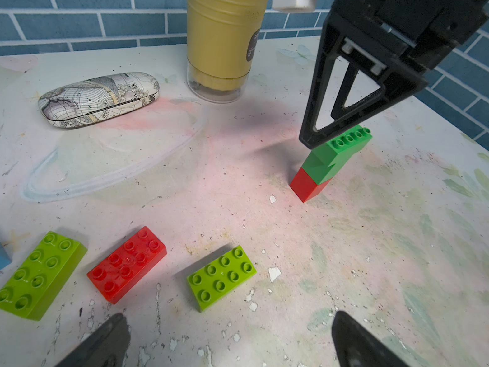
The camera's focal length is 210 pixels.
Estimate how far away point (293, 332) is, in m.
0.206
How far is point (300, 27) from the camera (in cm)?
60.5
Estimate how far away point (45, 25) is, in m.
0.352
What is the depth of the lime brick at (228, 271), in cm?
19.7
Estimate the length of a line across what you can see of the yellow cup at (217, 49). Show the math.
Physical size ~ 10.3 cm
Edges: (187, 49), (254, 49)
Size in the image = 254 - 187 = 67 px
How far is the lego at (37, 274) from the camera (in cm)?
17.7
